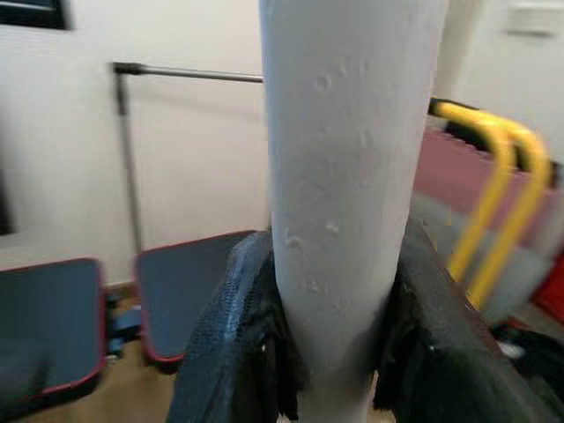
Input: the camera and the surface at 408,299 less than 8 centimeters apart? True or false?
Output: true
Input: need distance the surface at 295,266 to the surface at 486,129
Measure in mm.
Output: about 973 millimeters
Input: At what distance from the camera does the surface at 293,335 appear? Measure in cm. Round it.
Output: about 7 centimeters
